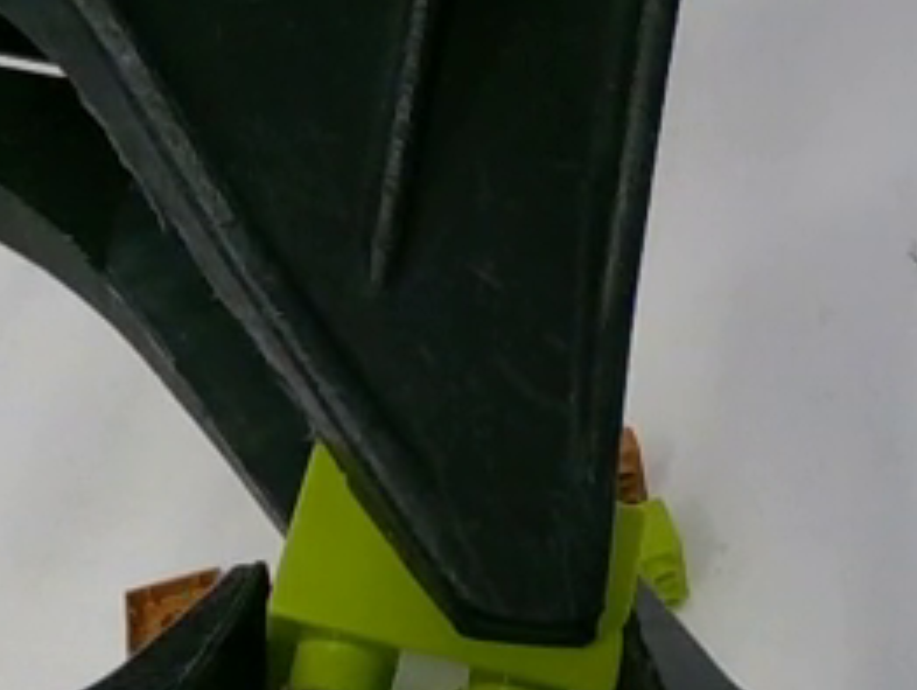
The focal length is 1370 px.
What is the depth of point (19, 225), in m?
0.17
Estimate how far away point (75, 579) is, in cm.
47.7
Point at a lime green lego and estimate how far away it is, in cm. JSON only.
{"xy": [351, 614], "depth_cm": 12.3}
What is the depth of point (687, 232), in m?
0.52
